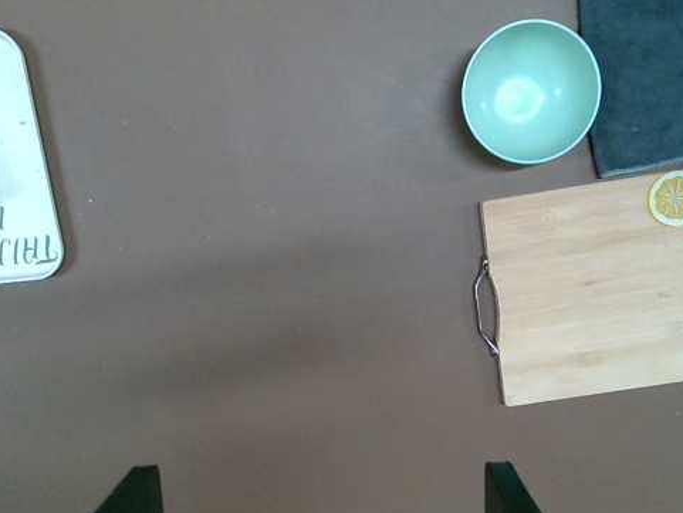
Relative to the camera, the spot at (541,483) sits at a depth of 25.1 inches.
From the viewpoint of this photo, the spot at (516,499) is 4.8 inches away.
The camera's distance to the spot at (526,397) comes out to 24.1 inches.
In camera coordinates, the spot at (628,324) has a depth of 23.4 inches.
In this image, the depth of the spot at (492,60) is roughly 21.4 inches.
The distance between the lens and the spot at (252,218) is 23.8 inches.
